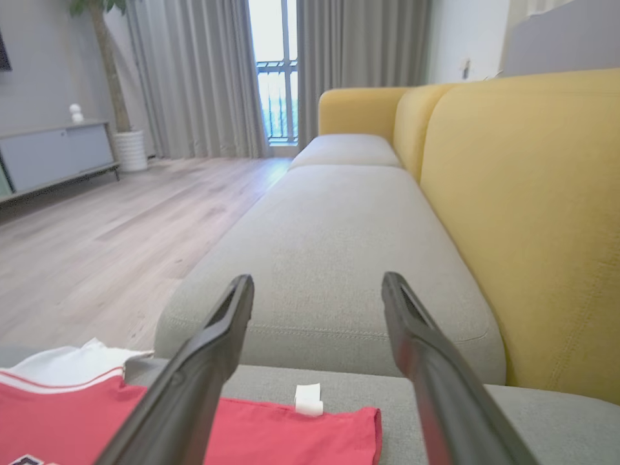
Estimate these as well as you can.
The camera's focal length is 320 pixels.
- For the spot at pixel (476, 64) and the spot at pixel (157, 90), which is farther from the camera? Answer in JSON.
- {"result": "spot at pixel (157, 90)"}
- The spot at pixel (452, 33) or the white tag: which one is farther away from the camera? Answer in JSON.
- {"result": "spot at pixel (452, 33)"}
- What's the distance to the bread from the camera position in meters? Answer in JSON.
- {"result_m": null}
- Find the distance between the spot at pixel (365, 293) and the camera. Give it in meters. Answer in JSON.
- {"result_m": 0.50}
